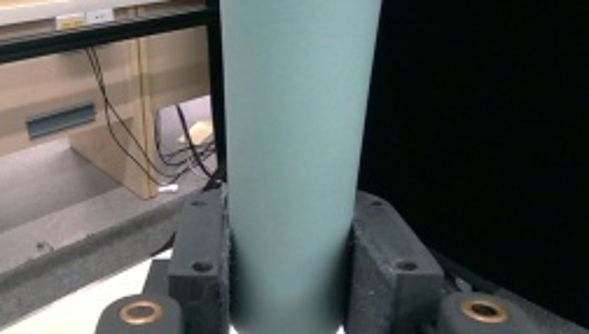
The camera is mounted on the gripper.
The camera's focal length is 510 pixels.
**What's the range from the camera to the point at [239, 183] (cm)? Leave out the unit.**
8.7

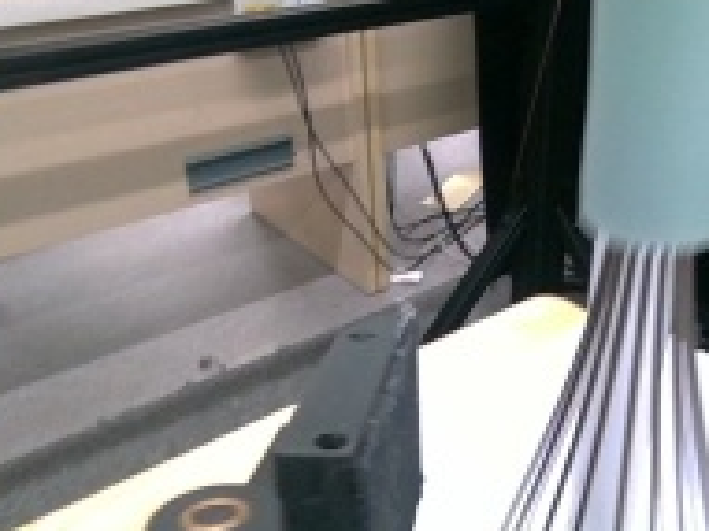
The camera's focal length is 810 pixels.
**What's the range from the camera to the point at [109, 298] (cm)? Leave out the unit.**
190.9

